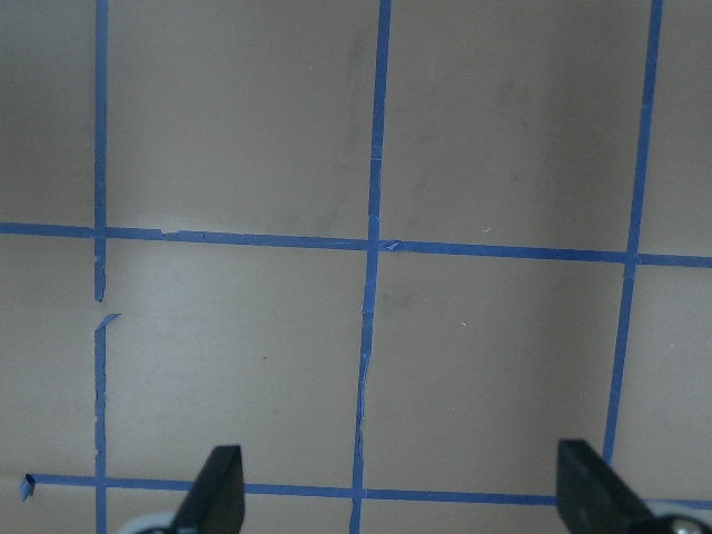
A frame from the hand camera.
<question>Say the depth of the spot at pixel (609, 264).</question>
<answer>The depth is 0.468 meters.</answer>
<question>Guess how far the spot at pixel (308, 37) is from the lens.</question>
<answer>Estimated at 0.443 meters.</answer>
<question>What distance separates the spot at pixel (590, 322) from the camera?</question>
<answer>0.474 meters from the camera.</answer>
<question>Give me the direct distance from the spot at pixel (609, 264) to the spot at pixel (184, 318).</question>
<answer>roughly 0.388 meters</answer>
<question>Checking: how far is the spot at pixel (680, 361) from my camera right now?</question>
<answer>Estimated at 0.478 meters.</answer>
